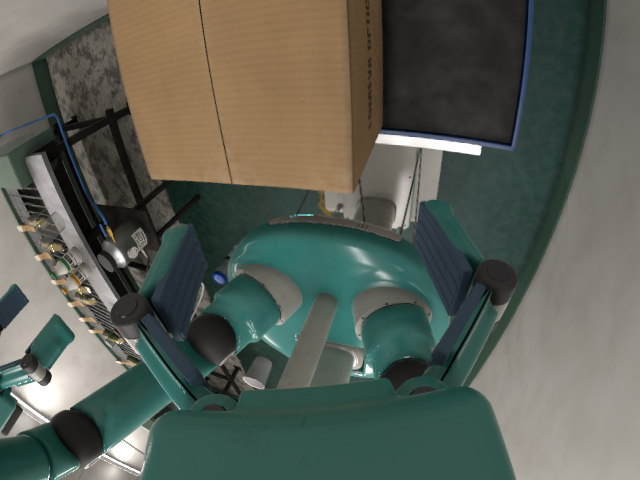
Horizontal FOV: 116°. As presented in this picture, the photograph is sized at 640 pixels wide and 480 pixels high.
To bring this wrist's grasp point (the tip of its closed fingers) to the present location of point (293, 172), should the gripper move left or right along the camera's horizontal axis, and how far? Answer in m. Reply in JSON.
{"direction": "left", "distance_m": 0.022}

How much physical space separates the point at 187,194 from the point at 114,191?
32.99 inches

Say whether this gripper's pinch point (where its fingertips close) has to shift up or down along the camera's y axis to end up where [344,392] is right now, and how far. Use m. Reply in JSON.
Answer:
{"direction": "down", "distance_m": 0.034}

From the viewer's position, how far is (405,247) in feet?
1.883

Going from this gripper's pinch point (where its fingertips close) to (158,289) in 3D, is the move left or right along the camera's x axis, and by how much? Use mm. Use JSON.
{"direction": "left", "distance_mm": 49}

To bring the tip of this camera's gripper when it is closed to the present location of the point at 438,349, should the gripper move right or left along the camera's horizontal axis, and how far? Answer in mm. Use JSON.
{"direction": "right", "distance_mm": 36}

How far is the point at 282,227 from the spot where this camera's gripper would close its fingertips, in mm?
486

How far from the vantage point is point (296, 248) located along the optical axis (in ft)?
1.970

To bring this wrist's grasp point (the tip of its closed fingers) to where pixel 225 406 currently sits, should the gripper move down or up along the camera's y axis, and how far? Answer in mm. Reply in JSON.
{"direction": "down", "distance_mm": 42}

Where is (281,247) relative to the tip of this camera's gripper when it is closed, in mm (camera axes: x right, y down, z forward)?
(-69, 17, 476)

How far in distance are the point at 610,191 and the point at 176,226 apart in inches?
47.44

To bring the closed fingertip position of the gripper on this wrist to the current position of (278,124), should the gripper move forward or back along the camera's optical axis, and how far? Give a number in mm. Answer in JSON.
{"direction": "forward", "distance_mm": 150}

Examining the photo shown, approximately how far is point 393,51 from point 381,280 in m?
0.394

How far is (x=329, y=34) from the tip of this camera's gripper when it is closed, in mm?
185

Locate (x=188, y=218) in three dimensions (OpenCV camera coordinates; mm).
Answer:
(-915, -150, 2075)

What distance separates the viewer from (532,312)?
1.302 m

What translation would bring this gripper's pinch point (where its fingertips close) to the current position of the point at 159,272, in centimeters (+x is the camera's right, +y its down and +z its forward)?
(-5.2, 1.4, -3.4)

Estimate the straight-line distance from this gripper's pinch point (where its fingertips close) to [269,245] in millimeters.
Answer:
495

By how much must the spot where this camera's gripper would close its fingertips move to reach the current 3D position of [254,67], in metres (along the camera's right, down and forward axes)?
(-0.054, -0.154, 0.119)

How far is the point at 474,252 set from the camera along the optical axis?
10.1 cm
